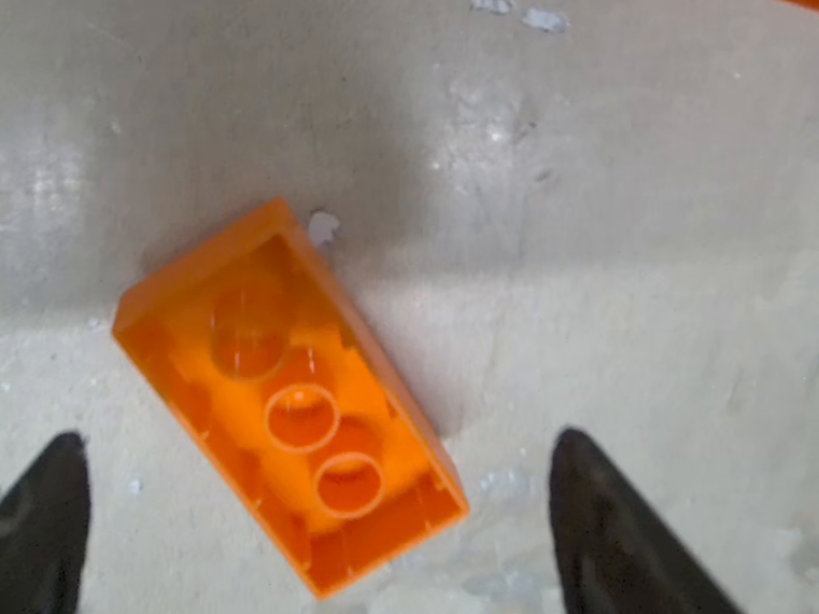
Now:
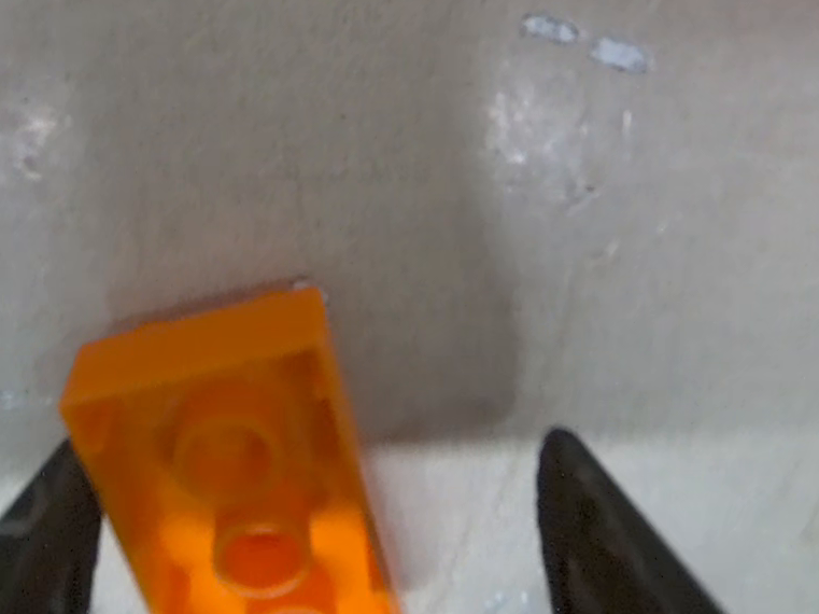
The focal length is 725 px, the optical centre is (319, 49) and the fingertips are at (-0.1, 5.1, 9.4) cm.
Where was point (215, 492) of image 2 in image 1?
[257, 378]
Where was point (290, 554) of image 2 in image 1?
[327, 414]
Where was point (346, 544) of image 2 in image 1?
[365, 408]
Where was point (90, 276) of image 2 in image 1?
[158, 215]
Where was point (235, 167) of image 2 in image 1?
[265, 122]
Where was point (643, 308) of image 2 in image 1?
[581, 219]
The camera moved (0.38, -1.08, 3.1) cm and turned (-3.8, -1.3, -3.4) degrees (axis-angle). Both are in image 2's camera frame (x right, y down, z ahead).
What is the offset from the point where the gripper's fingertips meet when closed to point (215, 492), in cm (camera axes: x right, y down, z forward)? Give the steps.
Same point in image 1: (257, 378)
Lens distortion: small
With the camera's turn undone = (257, 378) rotated by (3.8, 1.3, 3.4) degrees = (258, 317)
Shift in y = 317 − 492 = -175 px
Pixels from centre = 317 − 49 = 268 px
Depth = (focal length × move down − pixels from centre × move ahead) ÷ shift = (725 × (-1.08) − 268 × 3.1) ÷ (-175) = (-783 − 830.8) ÷ (-175) = -1613.8 ÷ (-175) = 9.2 cm
Right of the camera ≈ -1.3 cm
Down from the camera ≈ 5.3 cm
Offset = (right, down, depth) − fingertips = (-1.3, 5.3, 9.2) − (-0.1, 5.1, 9.4) = (-1.2, 0.2, -0.2) cm
Is that point where the fingertips would close? yes
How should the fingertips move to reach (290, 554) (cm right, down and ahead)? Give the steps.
Same point in image 1: (327, 414)
Lens distortion: small
With the camera's turn undone = (327, 414) rotated by (3.8, 1.3, 3.4) degrees = (323, 356)
Shift in y = 356 − 554 = -198 px
Pixels from centre = 356 − 49 = 307 px
Depth = (focal length × move down − pixels from centre × move ahead) ÷ shift = (725 × (-1.08) − 307 × 3.1) ÷ (-198) = (-783 − 951.7) ÷ (-198) = -1734.7 ÷ (-198) = 8.8 cm
Right of the camera ≈ -0.3 cm
Down from the camera ≈ 5.7 cm
Offset = (right, down, depth) − fingertips = (-0.3, 5.7, 8.8) − (-0.1, 5.1, 9.4) = (-0.2, 0.6, -0.6) cm
Is that point where the fingertips would close? yes
